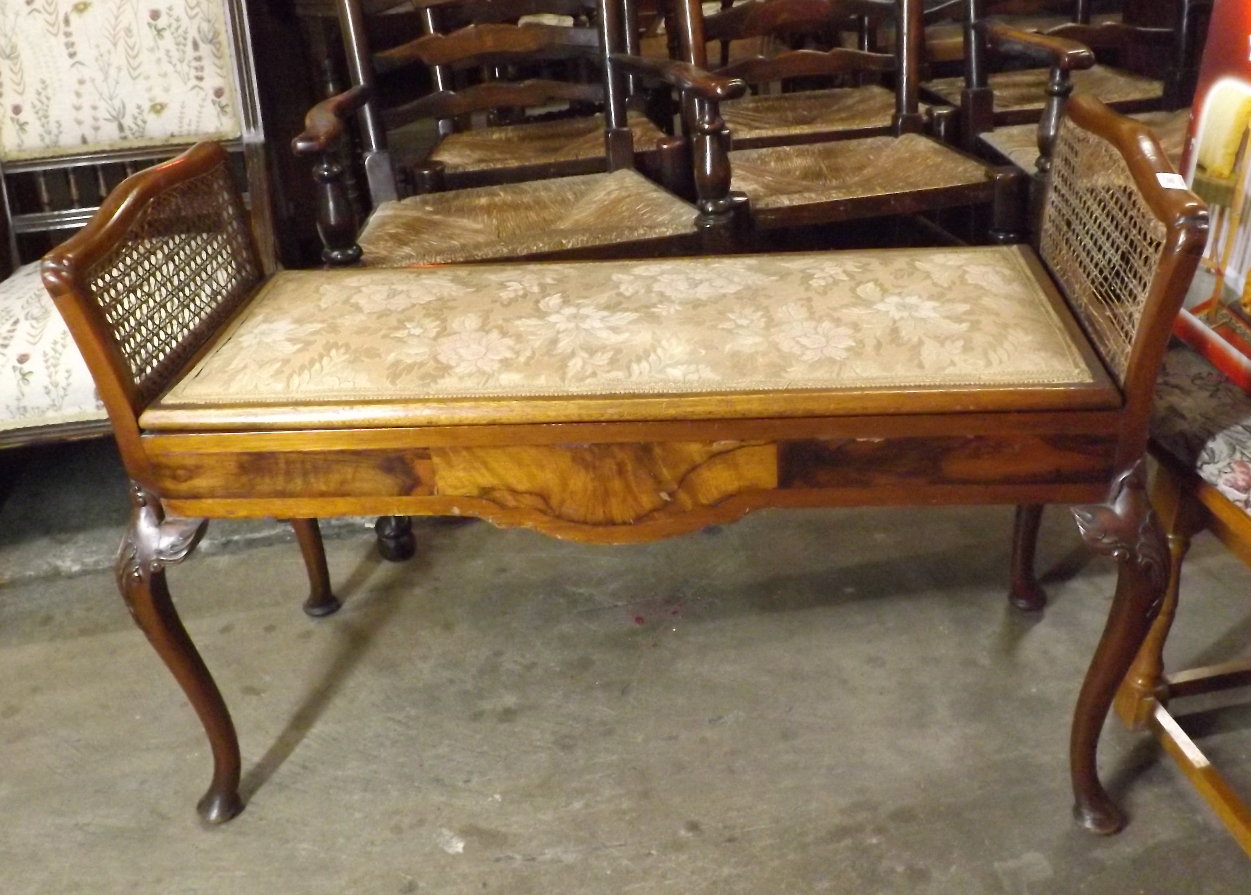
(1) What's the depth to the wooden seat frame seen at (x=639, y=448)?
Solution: 62 inches
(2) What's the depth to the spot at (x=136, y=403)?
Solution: 62 inches
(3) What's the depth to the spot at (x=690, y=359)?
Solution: 62 inches
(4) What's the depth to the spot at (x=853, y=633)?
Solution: 82 inches
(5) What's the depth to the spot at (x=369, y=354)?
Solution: 64 inches
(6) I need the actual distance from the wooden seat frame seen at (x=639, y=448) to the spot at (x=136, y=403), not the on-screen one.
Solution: 19 inches
